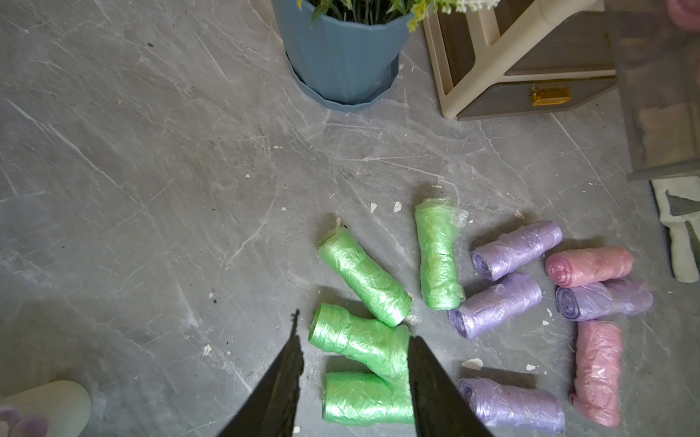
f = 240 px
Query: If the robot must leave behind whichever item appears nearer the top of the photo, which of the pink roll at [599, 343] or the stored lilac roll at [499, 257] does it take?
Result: the pink roll
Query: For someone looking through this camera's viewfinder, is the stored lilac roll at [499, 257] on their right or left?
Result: right
